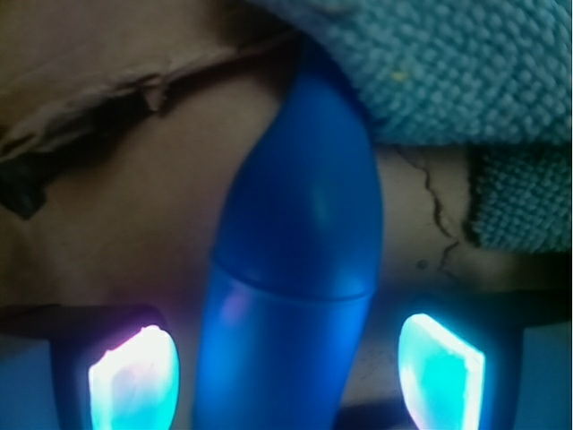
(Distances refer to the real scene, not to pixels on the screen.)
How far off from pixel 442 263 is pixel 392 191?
0.024 meters

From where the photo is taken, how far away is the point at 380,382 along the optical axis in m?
0.085

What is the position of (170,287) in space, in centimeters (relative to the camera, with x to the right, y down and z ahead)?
(-2.8, 1.9, 8.2)

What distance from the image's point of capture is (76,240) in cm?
8.0

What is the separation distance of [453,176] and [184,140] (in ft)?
0.218

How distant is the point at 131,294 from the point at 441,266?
0.086 meters

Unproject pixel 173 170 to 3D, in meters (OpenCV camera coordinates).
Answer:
(-0.025, -0.012, 0.076)

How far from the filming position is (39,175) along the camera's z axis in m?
0.074

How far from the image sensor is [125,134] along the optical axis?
0.074 meters

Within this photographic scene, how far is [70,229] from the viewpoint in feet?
0.259

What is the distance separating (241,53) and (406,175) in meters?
0.048

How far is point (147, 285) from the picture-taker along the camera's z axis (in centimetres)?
8.2

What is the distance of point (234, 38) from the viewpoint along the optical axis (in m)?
0.064

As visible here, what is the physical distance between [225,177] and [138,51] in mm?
36

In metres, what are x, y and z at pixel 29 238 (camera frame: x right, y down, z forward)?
(-0.070, 0.006, 0.080)

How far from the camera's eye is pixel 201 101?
0.071 m

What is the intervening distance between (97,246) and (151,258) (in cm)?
1.6

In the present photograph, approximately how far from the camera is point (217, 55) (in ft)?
0.213
